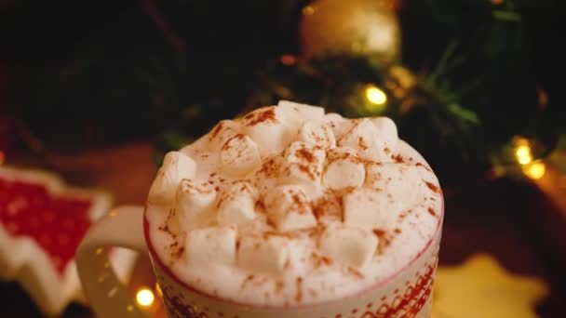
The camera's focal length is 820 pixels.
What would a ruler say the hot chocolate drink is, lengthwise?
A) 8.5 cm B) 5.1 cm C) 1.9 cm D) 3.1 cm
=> A
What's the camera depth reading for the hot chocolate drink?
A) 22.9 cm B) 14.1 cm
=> A
